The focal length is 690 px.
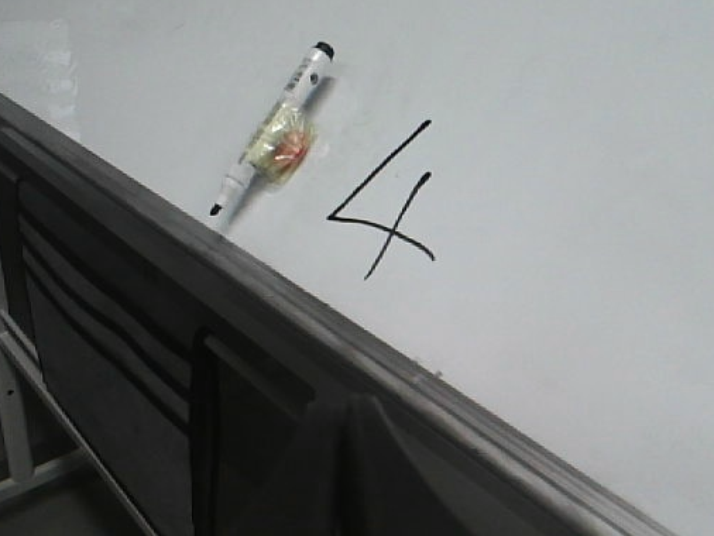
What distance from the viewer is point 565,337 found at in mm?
304

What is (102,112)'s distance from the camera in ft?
1.87

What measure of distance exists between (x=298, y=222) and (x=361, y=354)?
10.5 centimetres

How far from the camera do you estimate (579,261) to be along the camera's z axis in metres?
0.32

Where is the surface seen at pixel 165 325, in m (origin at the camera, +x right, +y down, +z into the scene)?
(-0.165, 0.049, 0.595)

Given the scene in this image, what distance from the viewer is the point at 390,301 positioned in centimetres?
35.5

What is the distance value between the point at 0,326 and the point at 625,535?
43.53 inches

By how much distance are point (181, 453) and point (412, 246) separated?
398 mm

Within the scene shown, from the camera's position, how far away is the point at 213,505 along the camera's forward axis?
0.64m

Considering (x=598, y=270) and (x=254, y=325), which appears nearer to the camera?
(x=598, y=270)

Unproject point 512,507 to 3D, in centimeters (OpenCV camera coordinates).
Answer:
(6.5, 10.0, 29.1)

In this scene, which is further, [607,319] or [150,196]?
[150,196]

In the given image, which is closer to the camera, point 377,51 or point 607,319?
point 607,319

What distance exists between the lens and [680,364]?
0.913ft

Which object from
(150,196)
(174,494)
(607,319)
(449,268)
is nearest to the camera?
(607,319)

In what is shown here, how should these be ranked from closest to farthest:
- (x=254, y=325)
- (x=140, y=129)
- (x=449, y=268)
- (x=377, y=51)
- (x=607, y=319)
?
(x=607, y=319) → (x=449, y=268) → (x=254, y=325) → (x=377, y=51) → (x=140, y=129)

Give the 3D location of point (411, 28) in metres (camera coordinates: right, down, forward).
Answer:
(0.035, -0.152, 0.441)

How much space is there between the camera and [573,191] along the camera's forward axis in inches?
13.21

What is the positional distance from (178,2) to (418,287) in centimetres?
38.6

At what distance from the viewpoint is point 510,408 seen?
0.983ft

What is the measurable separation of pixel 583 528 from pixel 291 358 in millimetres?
186

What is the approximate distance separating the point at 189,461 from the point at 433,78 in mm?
417

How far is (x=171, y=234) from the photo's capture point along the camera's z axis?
453 mm
